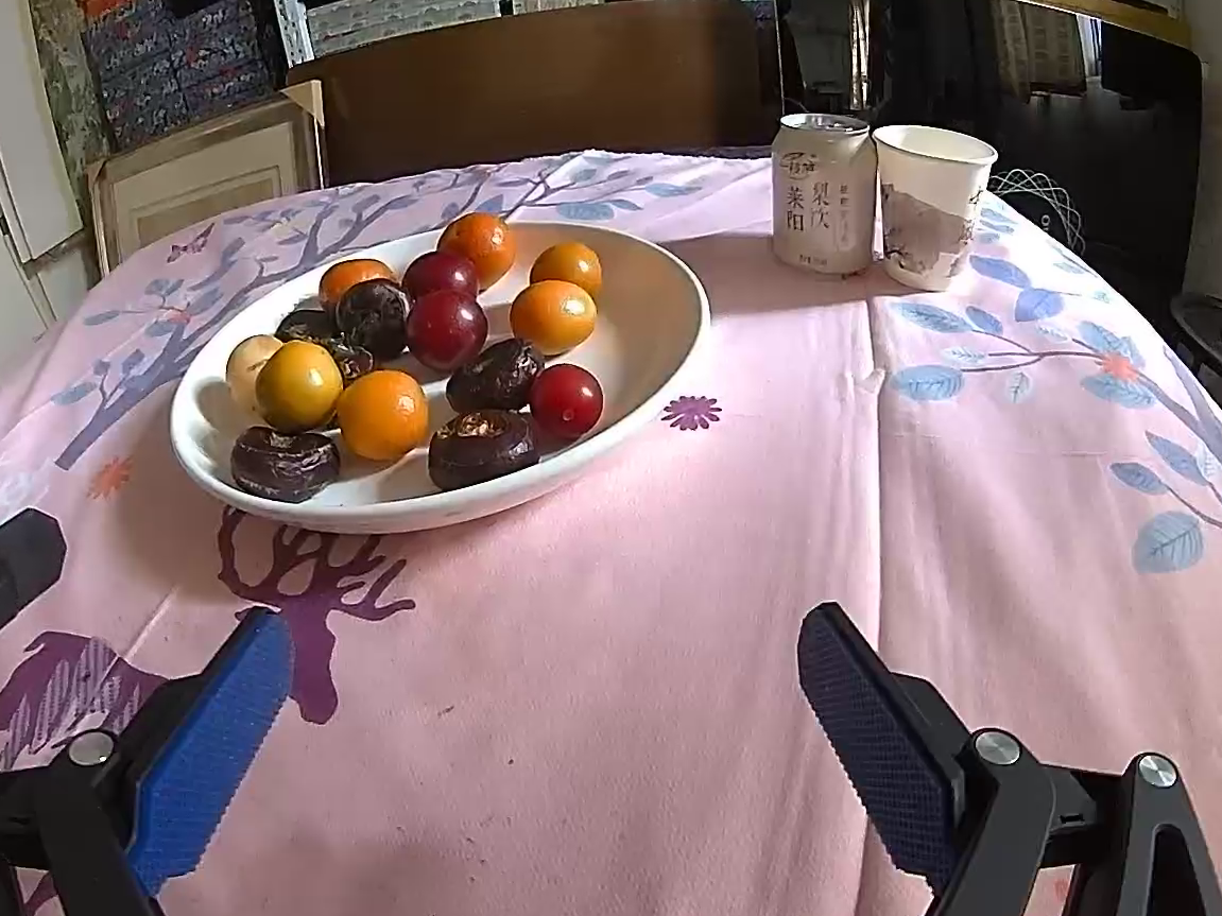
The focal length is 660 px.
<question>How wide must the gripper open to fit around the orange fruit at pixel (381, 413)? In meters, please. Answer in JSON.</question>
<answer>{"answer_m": 0.036}</answer>
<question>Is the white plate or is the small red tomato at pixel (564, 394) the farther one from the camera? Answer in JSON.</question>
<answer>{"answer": "white plate"}</answer>
